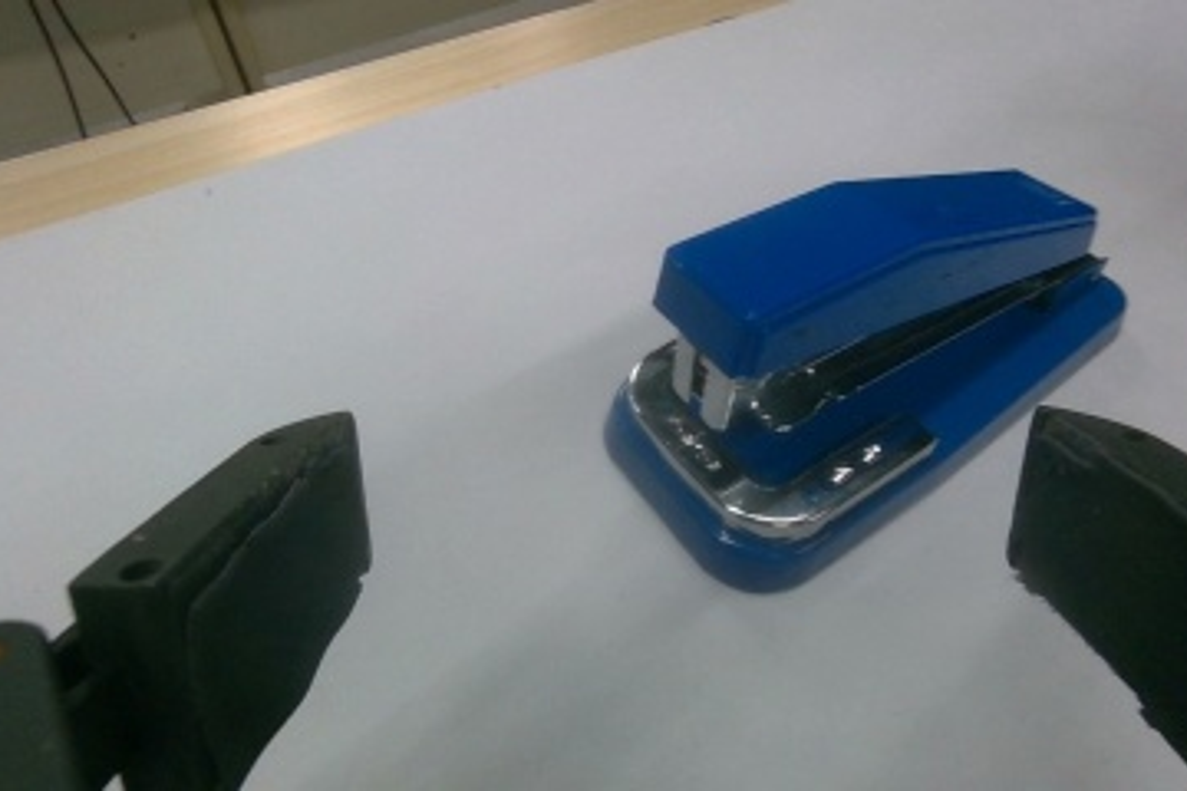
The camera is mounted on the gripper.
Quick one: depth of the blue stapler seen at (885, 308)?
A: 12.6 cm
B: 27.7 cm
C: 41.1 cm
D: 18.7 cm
A

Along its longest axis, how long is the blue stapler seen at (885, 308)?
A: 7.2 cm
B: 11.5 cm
B

